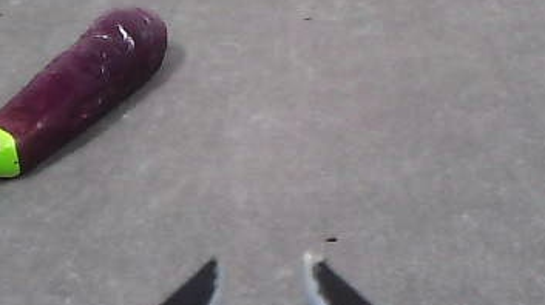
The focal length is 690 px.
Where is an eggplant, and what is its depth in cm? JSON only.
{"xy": [116, 54], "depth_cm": 38.7}
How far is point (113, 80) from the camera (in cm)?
38.4
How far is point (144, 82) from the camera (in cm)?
42.4
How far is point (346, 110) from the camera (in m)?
0.407
